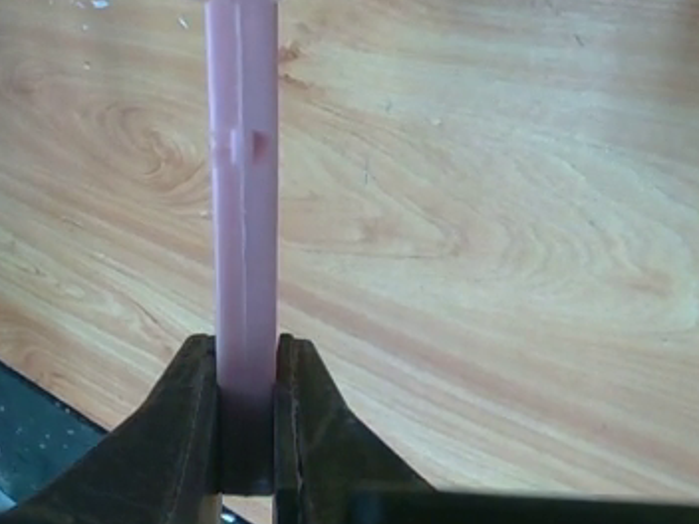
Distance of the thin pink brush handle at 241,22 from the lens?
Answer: 104 millimeters
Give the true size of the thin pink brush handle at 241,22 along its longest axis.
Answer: 59 millimeters
